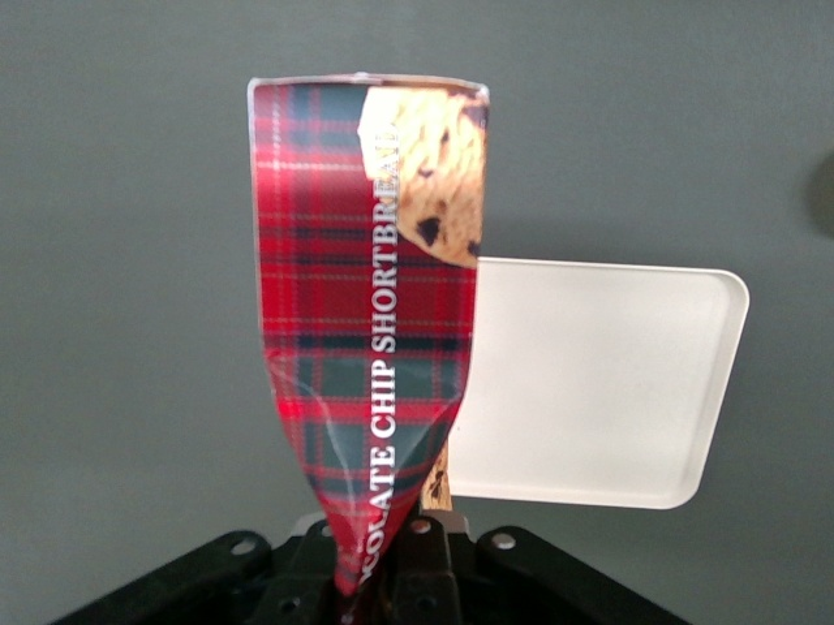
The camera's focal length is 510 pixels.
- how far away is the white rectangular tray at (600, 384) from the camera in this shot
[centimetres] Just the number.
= 50.9
